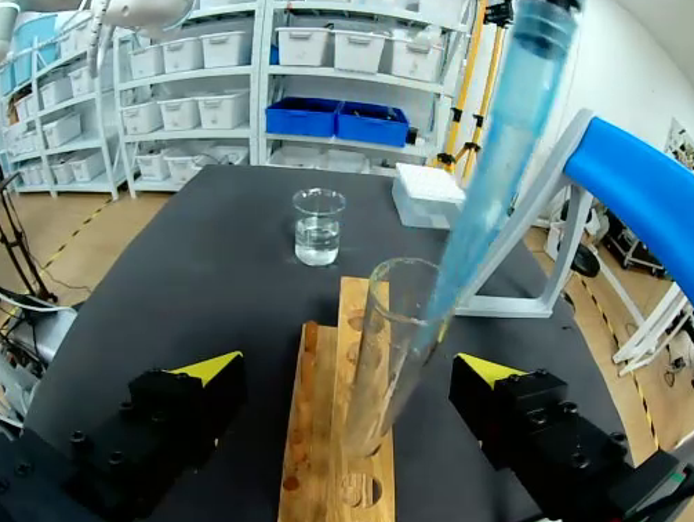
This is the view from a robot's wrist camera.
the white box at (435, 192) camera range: 1.5 ft.
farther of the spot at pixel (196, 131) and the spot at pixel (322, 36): The spot at pixel (196, 131).
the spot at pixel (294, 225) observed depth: 1.5 ft.
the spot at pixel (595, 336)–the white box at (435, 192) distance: 5.8 ft.
